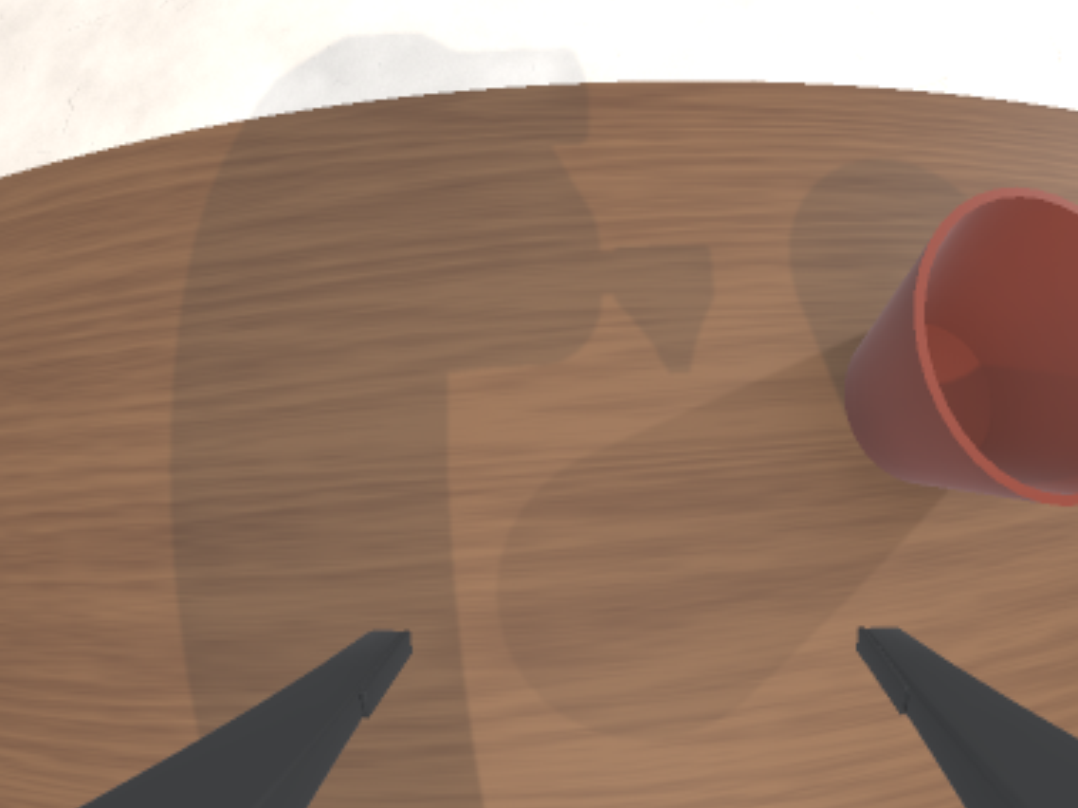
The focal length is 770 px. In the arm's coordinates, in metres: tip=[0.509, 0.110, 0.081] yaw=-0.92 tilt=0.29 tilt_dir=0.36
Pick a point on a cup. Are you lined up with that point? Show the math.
Cup: pixel (1016, 357)
Going straight down, the gripper lands at: (598, 594)
Offset right in the picture: about 0.148 m
Offset up in the picture: about 0.079 m
Picture right, in the arm's axes = (cos(yaw), sin(yaw)) = (cos(-0.92), sin(-0.92)) = (0.606, -0.796)
Picture up, in the arm's axes = (-sin(yaw), cos(yaw)) = (0.796, 0.606)
Move = offset right * picture right + offset up * picture up = 0.148 * (0.606, -0.796) + 0.079 * (0.796, 0.606) = (0.153, -0.070) m
New position = tip + move = (0.509, 0.110) + (0.153, -0.070) = (0.662, 0.040) m
Length of the move = sqrt(0.153^2 + (-0.070)^2) = 0.168 m
Lined up (within 0.02 m)? 0.168 >= 0.02, so no
